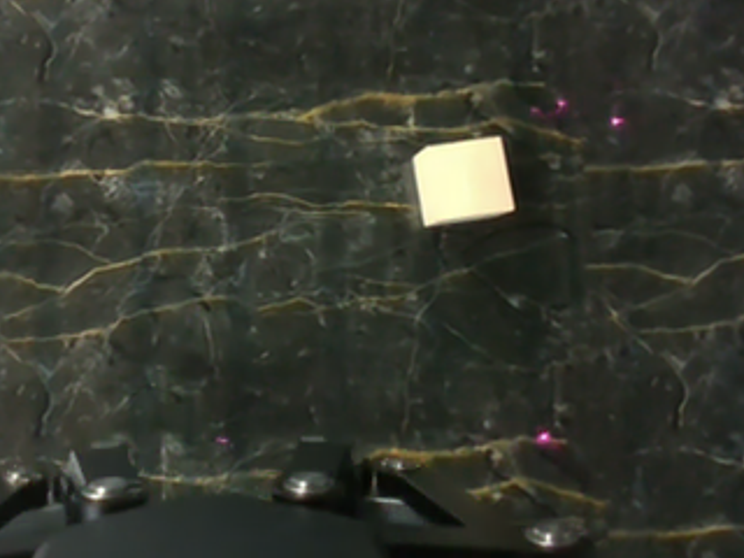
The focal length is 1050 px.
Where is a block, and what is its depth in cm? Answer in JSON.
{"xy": [461, 180], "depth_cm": 41.7}
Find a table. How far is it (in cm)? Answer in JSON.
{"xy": [59, 296], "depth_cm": 43.3}
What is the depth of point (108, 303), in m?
0.433
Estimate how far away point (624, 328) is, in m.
0.432
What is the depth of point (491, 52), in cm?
44.9
